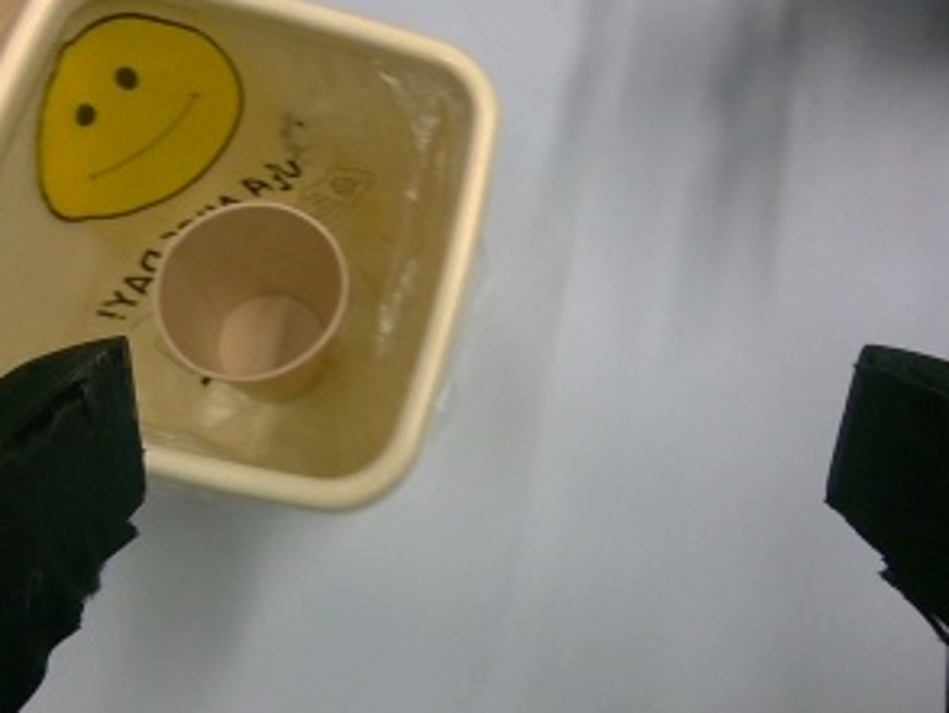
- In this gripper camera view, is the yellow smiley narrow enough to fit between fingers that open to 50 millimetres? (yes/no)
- No
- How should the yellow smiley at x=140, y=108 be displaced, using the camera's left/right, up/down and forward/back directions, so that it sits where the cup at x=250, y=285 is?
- Right: 25 millimetres, then down: 61 millimetres, then forward: 67 millimetres
